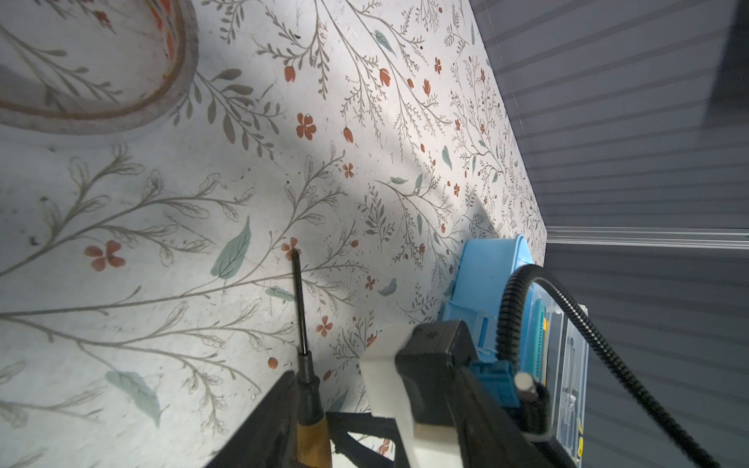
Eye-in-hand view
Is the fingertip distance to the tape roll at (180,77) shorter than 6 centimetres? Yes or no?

No

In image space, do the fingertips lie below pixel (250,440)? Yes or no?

No

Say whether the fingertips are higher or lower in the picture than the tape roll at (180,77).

Lower

